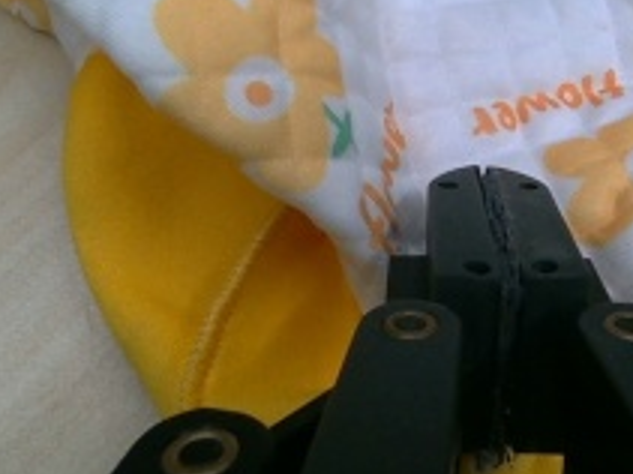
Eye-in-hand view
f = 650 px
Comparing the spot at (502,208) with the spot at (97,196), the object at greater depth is the spot at (97,196).
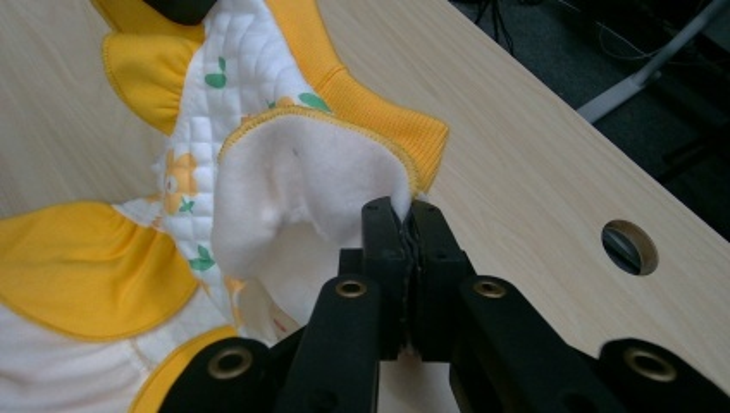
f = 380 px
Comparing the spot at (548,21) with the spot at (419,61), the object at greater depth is the spot at (548,21).
